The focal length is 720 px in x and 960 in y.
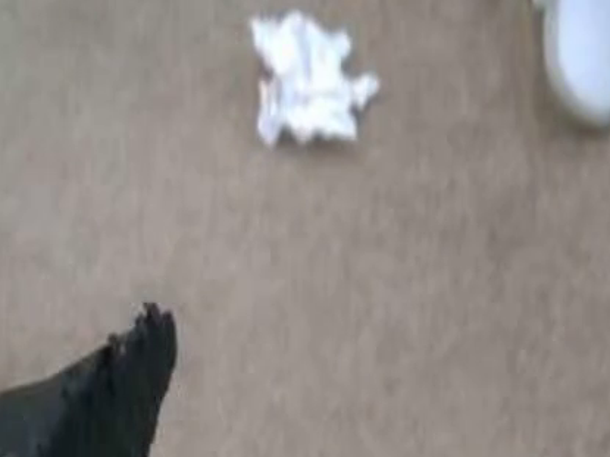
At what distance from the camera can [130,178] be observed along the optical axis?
612 millimetres

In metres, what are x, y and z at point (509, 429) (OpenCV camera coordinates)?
(0.132, 0.097, 0.442)

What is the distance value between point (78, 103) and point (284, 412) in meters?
0.32

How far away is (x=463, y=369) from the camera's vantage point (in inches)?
18.54

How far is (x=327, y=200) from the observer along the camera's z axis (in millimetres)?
571

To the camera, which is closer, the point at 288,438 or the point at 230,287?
the point at 288,438

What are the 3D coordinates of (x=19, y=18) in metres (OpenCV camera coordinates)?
(-0.264, -0.146, 0.747)

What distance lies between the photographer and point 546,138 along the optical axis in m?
0.58

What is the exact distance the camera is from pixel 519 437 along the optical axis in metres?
0.44

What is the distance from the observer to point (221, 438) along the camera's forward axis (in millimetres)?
471

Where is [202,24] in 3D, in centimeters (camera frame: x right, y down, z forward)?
(-9.1, -14.0, 71.1)

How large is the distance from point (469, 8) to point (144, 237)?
0.34m

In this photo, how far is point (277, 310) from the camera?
52.1cm

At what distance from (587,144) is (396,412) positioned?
0.807 feet

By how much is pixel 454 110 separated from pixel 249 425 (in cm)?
27.3

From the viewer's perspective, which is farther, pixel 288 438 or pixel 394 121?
pixel 394 121

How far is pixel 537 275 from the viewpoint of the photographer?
1.654ft

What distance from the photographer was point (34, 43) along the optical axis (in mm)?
725

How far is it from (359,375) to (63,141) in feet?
1.03

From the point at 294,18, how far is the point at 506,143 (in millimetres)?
212
